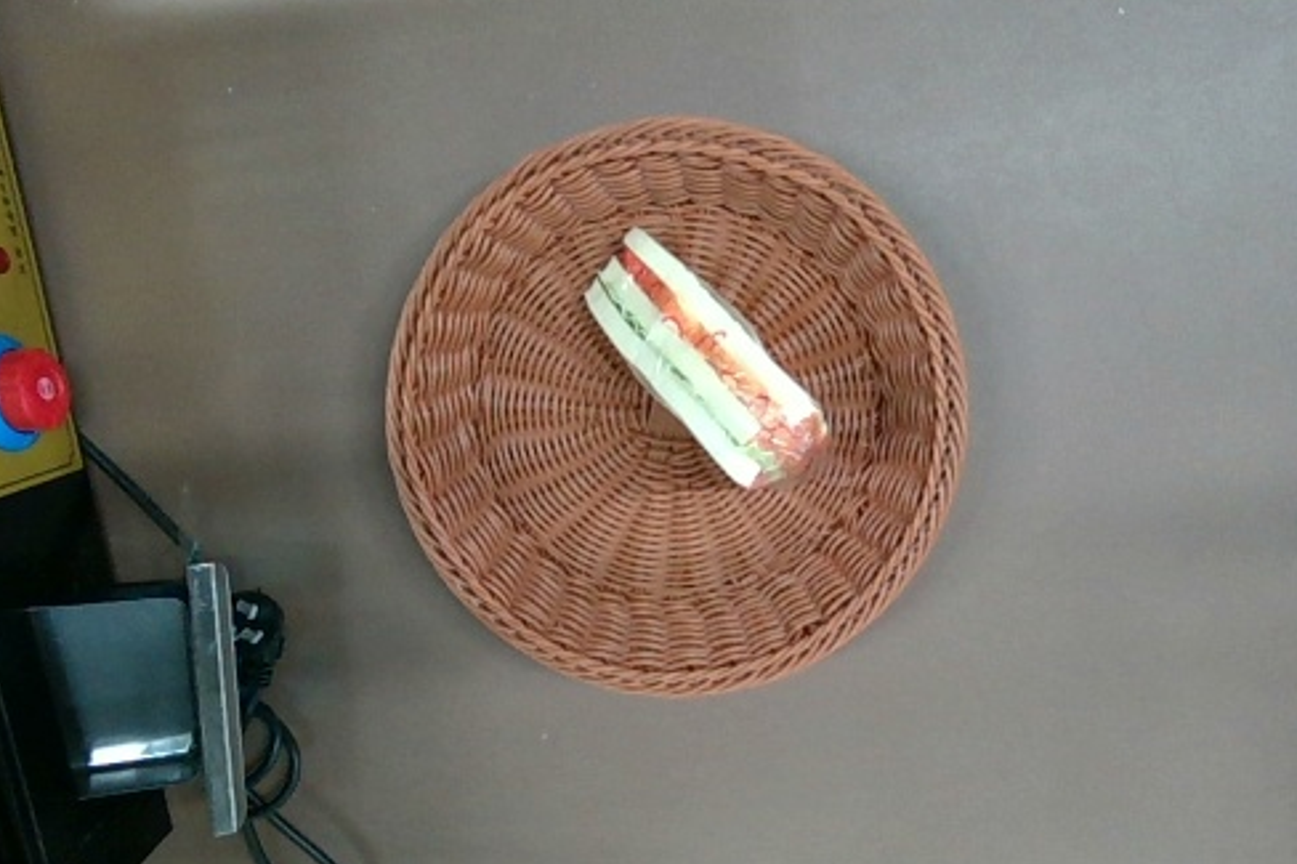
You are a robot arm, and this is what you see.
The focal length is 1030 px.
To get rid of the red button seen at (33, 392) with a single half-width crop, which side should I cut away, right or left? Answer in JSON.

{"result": "left"}

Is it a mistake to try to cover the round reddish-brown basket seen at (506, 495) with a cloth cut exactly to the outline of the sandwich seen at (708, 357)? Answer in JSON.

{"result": "yes"}

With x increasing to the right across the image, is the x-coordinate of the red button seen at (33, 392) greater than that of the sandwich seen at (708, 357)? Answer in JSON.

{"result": "no"}

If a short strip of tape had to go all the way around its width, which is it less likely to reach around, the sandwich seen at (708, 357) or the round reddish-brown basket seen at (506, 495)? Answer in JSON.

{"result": "the round reddish-brown basket"}

